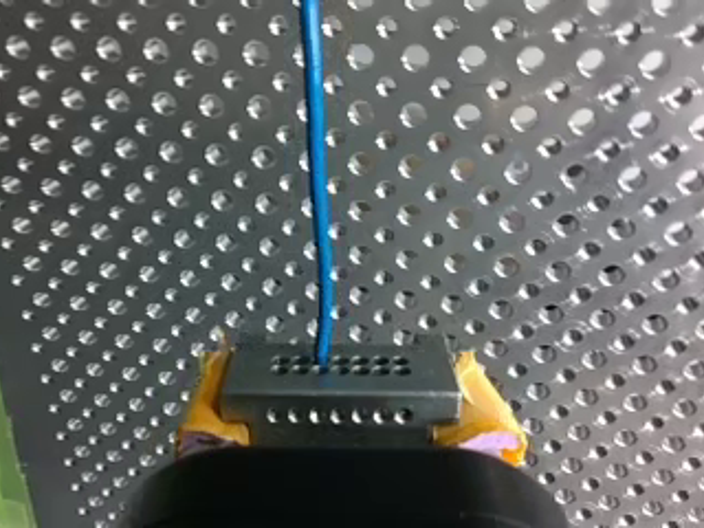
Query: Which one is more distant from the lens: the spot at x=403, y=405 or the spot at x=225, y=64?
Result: Of the spot at x=403, y=405 and the spot at x=225, y=64, the more distant from the viewpoint is the spot at x=225, y=64.
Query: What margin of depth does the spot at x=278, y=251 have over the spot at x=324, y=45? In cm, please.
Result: Measured from the camera, the spot at x=278, y=251 sits behind the spot at x=324, y=45 by 4.4 cm.
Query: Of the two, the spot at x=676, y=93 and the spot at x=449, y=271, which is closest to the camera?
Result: Looking at the spot at x=676, y=93 and the spot at x=449, y=271, what sits nearer the lens is the spot at x=676, y=93.
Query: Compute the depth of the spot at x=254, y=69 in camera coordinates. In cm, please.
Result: The distance from the camera to the spot at x=254, y=69 is 25.3 cm.
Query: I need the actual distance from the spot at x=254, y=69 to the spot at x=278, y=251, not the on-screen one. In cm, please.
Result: The distance separating the spot at x=254, y=69 and the spot at x=278, y=251 is roughly 7.8 cm.
